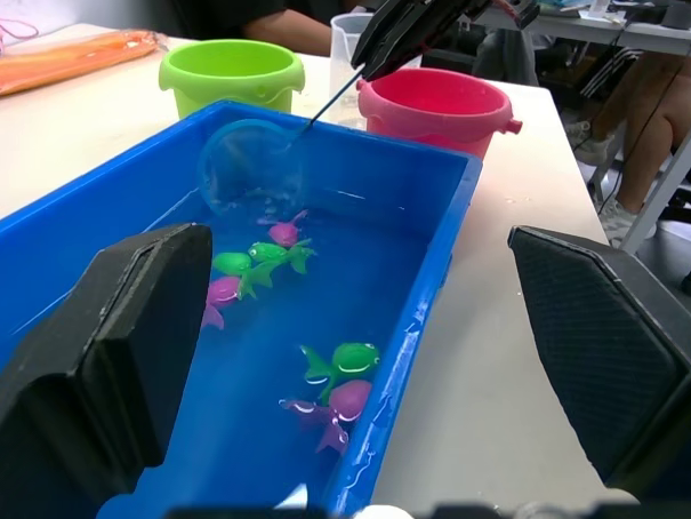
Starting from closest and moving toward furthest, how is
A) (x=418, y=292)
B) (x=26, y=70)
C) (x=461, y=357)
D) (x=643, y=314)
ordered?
(x=643, y=314), (x=418, y=292), (x=461, y=357), (x=26, y=70)

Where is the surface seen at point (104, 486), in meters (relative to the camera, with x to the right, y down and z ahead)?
(-0.035, 0.033, 0.063)

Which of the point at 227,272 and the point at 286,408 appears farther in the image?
the point at 227,272

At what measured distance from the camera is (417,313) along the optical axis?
176mm

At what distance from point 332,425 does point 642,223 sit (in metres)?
1.425

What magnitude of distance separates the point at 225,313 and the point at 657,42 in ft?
3.793

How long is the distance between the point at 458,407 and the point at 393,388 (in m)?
0.087

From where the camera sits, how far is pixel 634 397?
6.3 cm

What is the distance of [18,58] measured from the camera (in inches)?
20.75

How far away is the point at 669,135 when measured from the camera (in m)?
1.209

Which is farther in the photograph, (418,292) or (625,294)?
(418,292)

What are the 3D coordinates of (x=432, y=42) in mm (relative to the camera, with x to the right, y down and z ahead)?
(58, -146, 302)

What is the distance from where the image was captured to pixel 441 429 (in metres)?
0.211

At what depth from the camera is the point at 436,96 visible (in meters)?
0.365

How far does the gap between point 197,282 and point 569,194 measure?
412 millimetres

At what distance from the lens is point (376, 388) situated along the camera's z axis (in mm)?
150

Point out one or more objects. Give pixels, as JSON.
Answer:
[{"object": "clear cup", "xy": [350, 48]}]

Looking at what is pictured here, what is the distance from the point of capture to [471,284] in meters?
0.299
